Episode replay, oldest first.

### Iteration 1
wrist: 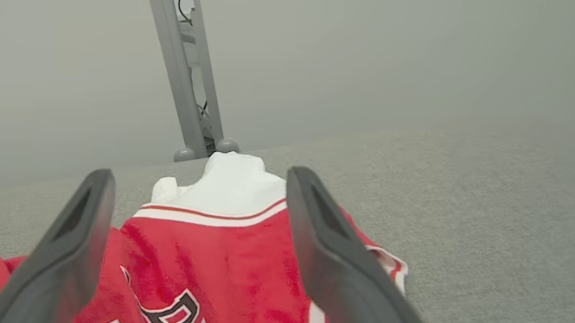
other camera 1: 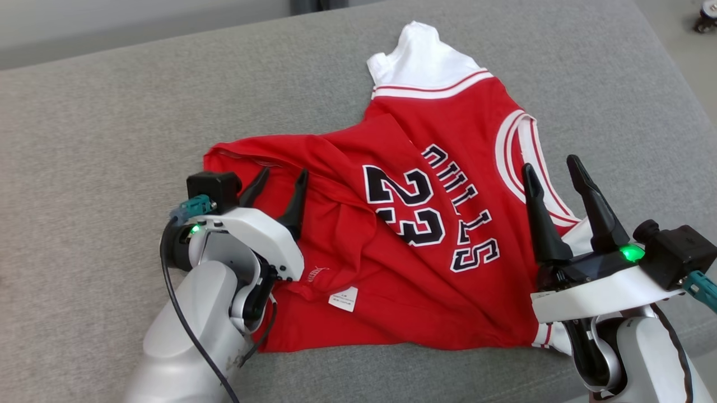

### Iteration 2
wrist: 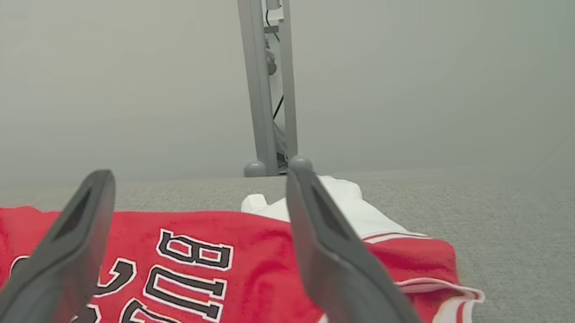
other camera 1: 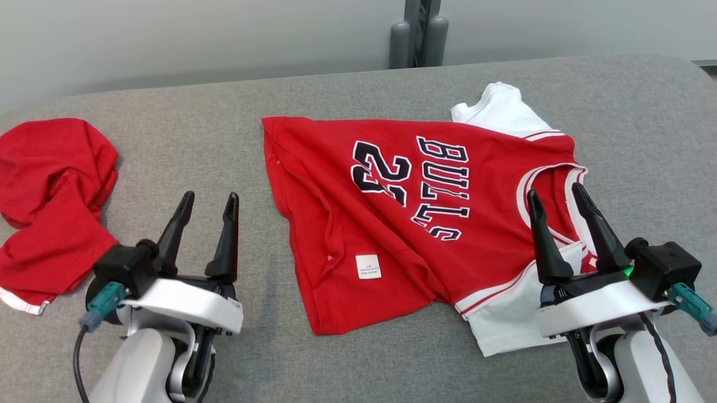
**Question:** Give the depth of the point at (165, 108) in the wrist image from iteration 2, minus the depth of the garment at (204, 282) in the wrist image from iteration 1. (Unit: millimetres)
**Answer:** 444

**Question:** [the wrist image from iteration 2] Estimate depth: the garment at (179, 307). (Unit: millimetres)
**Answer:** 260

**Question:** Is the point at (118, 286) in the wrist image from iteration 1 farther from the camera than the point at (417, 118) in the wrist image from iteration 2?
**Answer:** no

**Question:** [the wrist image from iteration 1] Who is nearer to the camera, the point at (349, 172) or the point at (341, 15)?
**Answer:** point at (349, 172)

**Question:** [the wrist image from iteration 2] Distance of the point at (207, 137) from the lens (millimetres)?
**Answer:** 713

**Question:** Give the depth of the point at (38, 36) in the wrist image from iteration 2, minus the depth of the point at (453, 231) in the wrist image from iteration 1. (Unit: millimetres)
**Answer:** 307

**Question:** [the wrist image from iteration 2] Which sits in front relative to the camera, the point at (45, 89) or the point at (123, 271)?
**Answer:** point at (123, 271)

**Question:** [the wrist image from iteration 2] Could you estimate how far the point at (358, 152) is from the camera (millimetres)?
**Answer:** 743

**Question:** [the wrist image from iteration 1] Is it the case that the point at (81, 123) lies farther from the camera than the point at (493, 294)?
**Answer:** yes

